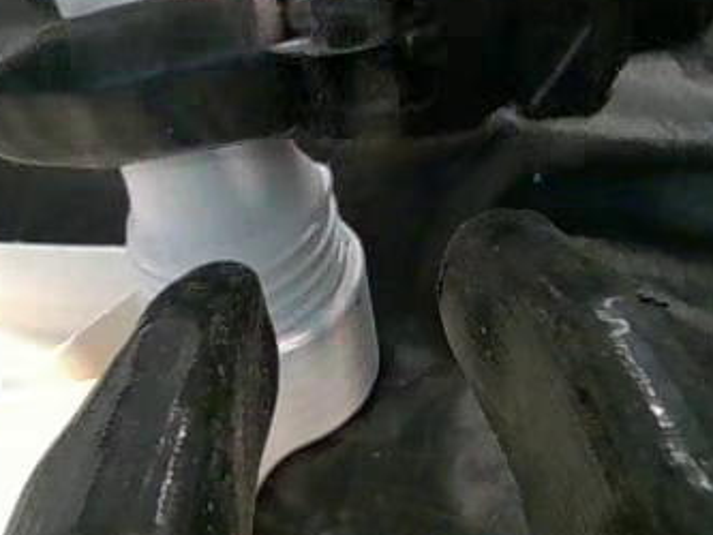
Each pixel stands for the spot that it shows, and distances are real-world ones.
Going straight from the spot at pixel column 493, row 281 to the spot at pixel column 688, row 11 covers 7 cm.
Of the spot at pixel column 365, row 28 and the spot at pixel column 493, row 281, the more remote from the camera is the spot at pixel column 365, row 28.
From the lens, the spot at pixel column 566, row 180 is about 24 cm away.
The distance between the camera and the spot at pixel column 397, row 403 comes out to 21 cm.
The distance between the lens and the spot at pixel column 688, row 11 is 13 cm.
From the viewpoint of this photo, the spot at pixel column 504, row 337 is 9 cm away.
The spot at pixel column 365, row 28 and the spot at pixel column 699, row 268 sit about 13 cm from each other.
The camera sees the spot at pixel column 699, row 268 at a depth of 22 cm.
